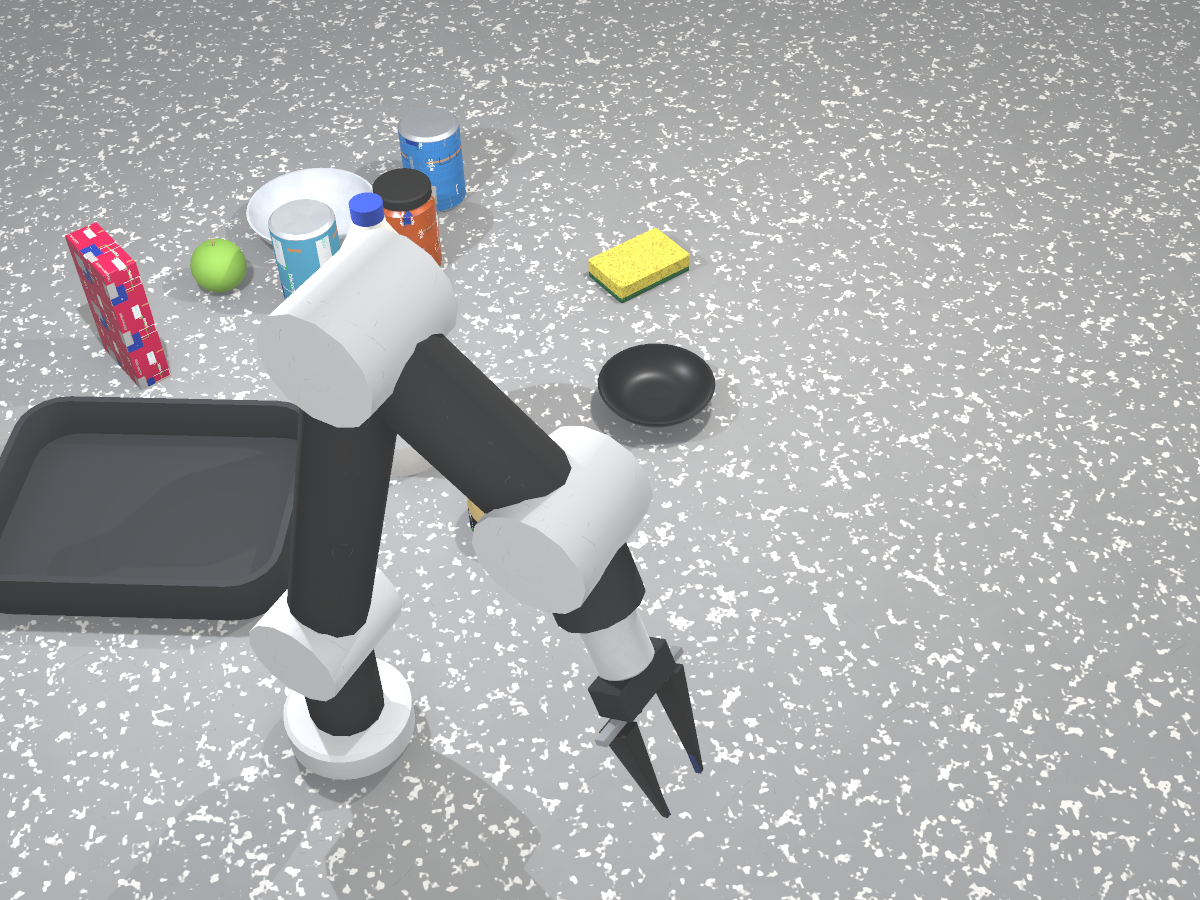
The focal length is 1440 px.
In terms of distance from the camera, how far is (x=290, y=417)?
1.484m

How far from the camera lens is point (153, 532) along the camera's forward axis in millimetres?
1421

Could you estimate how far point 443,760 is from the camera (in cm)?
123.9

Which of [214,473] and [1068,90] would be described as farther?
[1068,90]

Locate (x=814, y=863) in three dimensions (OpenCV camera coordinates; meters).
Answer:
(0.174, 0.336, 1.167)

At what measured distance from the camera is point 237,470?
1478 mm

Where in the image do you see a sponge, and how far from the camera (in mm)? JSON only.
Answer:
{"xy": [638, 265], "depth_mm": 1666}

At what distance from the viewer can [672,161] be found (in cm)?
185.4

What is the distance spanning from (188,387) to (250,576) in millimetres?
337

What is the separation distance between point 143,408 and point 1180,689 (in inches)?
41.10

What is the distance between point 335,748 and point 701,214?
0.858 m

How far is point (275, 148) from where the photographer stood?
1887 mm

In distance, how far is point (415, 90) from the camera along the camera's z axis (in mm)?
1980

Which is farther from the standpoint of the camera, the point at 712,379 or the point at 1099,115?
the point at 1099,115

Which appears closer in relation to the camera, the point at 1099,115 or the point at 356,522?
the point at 356,522

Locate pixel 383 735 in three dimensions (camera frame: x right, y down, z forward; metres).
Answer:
(-0.183, 0.242, 1.217)

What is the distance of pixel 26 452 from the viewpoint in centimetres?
147.4

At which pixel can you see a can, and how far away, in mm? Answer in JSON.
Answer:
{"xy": [302, 240], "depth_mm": 1579}

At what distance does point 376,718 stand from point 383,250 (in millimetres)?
510
